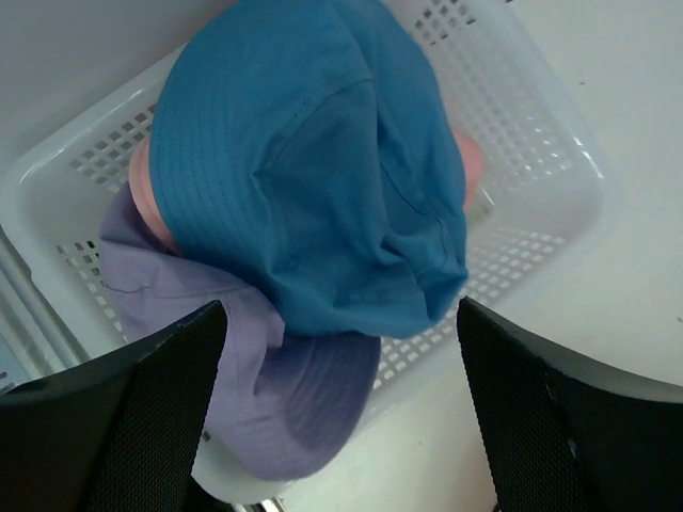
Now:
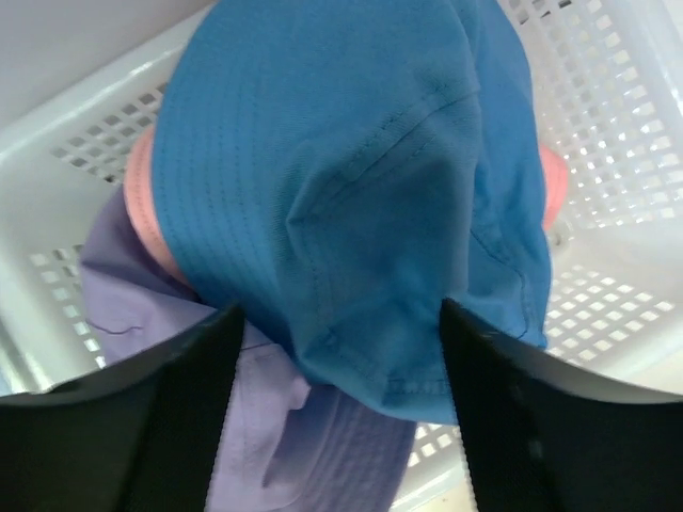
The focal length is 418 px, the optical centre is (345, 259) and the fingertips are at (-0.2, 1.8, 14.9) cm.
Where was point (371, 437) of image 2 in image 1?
[342, 372]
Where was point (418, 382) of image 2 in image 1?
[360, 293]
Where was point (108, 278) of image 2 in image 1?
[123, 246]
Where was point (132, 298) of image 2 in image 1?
[143, 258]
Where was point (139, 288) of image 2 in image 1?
[148, 251]
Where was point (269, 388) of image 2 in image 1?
[252, 318]
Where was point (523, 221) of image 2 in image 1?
[438, 183]
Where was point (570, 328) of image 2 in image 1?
[494, 269]
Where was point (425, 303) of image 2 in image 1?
[362, 241]
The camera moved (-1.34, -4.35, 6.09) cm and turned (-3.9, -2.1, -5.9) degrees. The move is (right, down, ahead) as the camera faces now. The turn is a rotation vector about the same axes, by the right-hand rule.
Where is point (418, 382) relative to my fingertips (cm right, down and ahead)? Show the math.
Same point in image 1: (360, 293)
Lens distortion: small
Corrected for the turn = (360, 293) rotated by (3.9, 2.1, 5.9) degrees = (373, 267)
Parallax in y = 267 - 382 = -115 px
Pixels from centre = 267 - 259 = 8 px
Depth = (focal length × move down - pixels from centre × move ahead) / parallax = (418 × (-4.35) - 8 × 6.09) / (-115) = (-1818.3 - 48.72) / (-115) = -1867.02 / (-115) = 16.2 cm
Right of the camera = (x - centre x) × depth / focal length = (418 - 345) × 16.2 / 418 = 2.8 cm
Down from the camera = (y - centre y) × depth / focal length = (382 - 259) × 16.2 / 418 = 4.8 cm
From the fingertips = (right, down, depth) - fingertips = (2.8, 4.8, 16.2) - (-0.2, 1.8, 14.9) = (3.0, 3.0, 1.3) cm
Between the fingers? no
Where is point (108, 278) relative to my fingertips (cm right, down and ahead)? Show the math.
Same point in image 1: (123, 246)
Lens distortion: small
Corrected for the turn = (123, 246) rotated by (3.9, 2.1, 5.9) degrees = (145, 196)
Parallax in y = 196 - 278 = -82 px
Pixels from centre = 196 - 259 = -63 px
Depth = (focal length × move down - pixels from centre × move ahead) / parallax = (418 × (-4.35) - (-63) × 6.09) / (-82) = (-1818.3 - (-383.67)) / (-82) = -1434.63 / (-82) = 17.5 cm
Right of the camera = (x - centre x) × depth / focal length = (108 - 345) × 17.5 / 418 = -9.9 cm
Down from the camera = (y - centre y) × depth / focal length = (278 - 259) × 17.5 / 418 = 0.8 cm
From the fingertips = (right, down, depth) - fingertips = (-9.9, 0.8, 17.5) - (-0.2, 1.8, 14.9) = (-9.7, -1.0, 2.6) cm
Between the fingers? no
